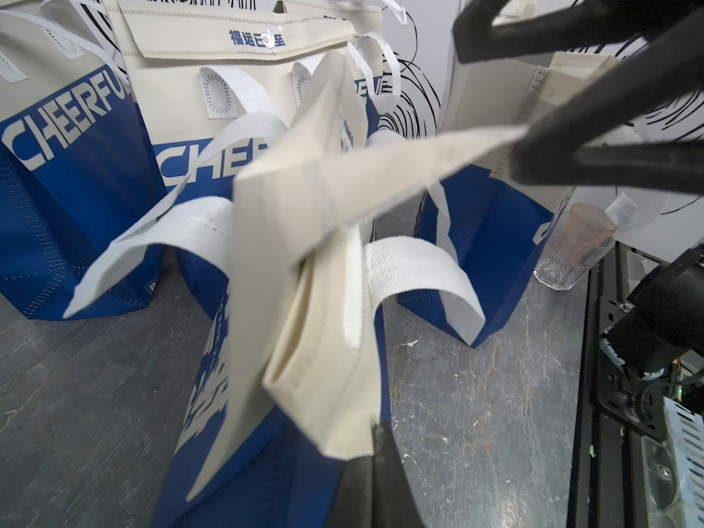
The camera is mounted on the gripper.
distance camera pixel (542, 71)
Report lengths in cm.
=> It's about 21.4 cm away.
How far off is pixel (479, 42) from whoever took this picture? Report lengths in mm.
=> The depth is 116 mm.
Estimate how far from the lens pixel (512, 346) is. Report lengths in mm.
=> I'd estimate 367 mm.
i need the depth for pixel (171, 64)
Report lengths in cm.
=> 22.5 cm from the camera.
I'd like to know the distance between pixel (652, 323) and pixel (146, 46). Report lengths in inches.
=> About 20.7 in, straight-line.
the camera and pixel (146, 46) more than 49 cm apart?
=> no
